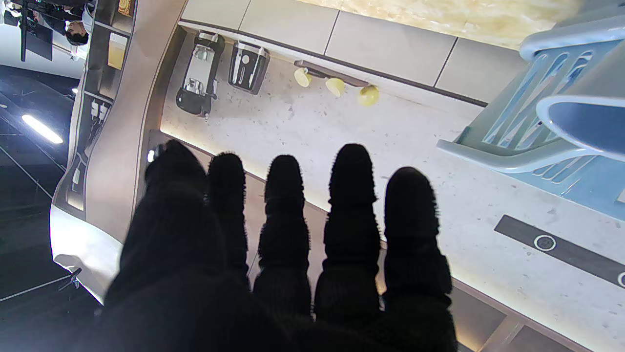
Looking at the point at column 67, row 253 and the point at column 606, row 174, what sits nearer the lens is the point at column 606, row 174.
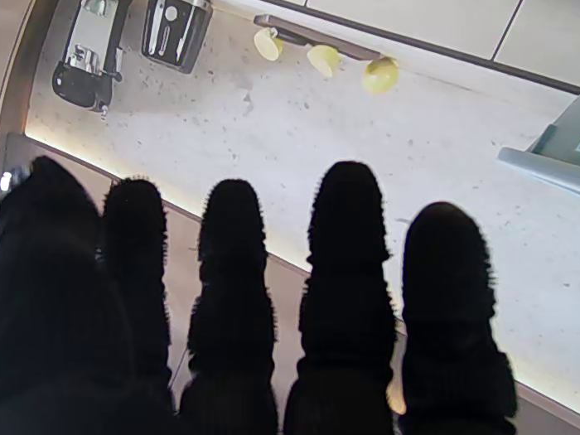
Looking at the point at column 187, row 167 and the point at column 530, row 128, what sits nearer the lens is the point at column 530, row 128.
